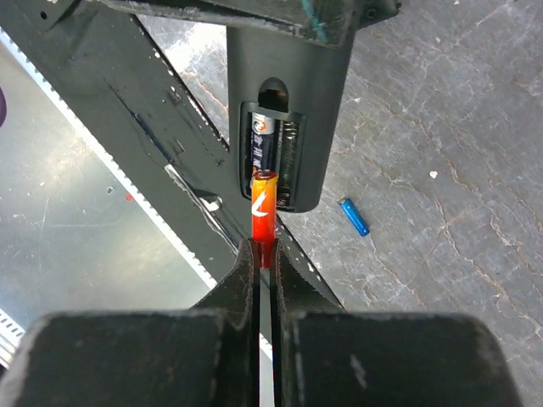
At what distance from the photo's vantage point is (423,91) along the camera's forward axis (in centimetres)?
27.4

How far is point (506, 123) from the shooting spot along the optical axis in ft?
0.90

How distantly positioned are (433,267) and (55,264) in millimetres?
470

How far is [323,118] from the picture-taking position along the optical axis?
127mm

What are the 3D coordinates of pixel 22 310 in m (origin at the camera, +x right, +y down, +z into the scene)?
(-0.370, 0.160, 0.490)

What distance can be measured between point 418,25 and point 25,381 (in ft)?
1.00

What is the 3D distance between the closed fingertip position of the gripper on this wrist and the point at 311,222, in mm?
203

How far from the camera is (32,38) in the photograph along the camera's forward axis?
0.31 m

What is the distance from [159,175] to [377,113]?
22.6 cm

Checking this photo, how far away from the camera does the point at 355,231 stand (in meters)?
0.34

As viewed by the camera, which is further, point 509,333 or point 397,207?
point 397,207

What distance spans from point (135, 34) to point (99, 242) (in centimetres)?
24.9

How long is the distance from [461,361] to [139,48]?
13.36 inches

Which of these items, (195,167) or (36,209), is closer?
(195,167)

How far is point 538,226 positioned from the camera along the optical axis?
305mm

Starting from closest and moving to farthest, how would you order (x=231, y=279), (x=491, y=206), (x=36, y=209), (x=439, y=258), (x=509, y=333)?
(x=509, y=333)
(x=231, y=279)
(x=491, y=206)
(x=439, y=258)
(x=36, y=209)

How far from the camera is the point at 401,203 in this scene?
1.049ft

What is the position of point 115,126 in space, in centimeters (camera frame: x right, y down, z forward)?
(-15.7, -7.9, 33.6)

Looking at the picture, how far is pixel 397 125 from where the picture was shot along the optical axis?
0.29m

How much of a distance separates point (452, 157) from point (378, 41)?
0.392 ft

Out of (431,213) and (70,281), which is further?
(70,281)

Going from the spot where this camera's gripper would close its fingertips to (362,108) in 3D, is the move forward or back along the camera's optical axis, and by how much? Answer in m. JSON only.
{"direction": "forward", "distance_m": 0.139}

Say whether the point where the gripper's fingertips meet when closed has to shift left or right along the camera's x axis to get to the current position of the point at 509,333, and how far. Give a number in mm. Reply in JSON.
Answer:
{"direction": "right", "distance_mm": 26}

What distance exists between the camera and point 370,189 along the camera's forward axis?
12.58 inches

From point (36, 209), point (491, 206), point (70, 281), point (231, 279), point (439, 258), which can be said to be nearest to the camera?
point (231, 279)

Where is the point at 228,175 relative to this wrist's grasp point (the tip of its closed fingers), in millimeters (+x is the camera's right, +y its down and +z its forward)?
(-40, -47, 190)

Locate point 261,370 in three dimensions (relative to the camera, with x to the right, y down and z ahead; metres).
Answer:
(-0.012, 0.232, 0.460)
